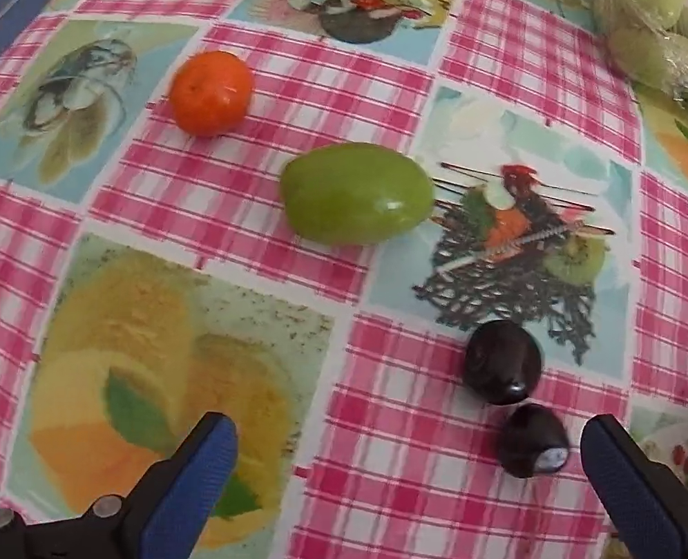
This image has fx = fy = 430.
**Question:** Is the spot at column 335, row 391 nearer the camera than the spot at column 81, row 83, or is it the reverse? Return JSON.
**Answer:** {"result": "spot at column 335, row 391"}

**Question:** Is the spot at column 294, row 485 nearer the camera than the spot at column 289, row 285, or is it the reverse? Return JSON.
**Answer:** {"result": "spot at column 294, row 485"}

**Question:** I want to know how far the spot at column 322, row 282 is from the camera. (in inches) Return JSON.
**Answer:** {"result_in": 6.2}

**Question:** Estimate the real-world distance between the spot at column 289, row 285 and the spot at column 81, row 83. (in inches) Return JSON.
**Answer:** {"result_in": 6.7}

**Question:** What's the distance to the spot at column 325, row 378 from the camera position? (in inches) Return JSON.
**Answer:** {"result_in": 5.8}

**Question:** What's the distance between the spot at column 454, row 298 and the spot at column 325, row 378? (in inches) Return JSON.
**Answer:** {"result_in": 2.3}

